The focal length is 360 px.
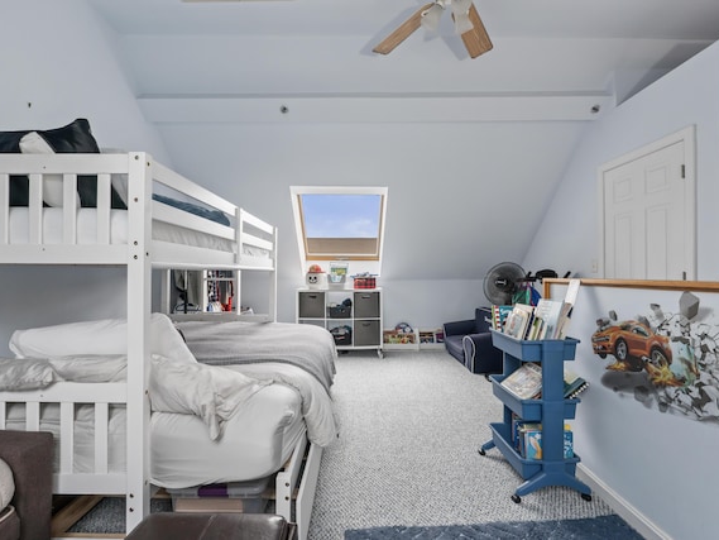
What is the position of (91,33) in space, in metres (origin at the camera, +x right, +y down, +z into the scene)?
(-1.92, -1.69, 2.56)

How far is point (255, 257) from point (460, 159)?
2.43 meters

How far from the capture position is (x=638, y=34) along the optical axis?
111 inches

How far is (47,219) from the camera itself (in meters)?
1.24

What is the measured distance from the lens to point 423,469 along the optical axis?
6.47ft

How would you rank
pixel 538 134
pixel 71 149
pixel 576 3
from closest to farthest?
pixel 71 149 → pixel 576 3 → pixel 538 134

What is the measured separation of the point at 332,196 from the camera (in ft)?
15.6

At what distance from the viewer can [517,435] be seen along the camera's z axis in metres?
1.92

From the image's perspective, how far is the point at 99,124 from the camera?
2717 mm

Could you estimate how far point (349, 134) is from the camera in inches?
144

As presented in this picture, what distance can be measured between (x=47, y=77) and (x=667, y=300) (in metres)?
3.51

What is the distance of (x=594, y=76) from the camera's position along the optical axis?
3.16m

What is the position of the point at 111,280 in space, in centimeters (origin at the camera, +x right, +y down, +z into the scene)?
(-188, 8, 271)

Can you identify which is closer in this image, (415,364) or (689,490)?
(689,490)

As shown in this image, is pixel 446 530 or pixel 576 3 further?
pixel 576 3

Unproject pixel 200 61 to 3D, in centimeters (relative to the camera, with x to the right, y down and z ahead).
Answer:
(-136, -178, 304)

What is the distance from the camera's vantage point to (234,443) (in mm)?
1218

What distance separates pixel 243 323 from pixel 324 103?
2.13m

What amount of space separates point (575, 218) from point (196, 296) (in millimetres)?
4016

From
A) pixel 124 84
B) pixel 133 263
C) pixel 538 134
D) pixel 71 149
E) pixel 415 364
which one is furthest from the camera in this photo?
pixel 415 364

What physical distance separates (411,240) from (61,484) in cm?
410

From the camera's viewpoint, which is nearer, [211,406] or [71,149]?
[211,406]

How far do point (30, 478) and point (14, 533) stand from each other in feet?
0.45
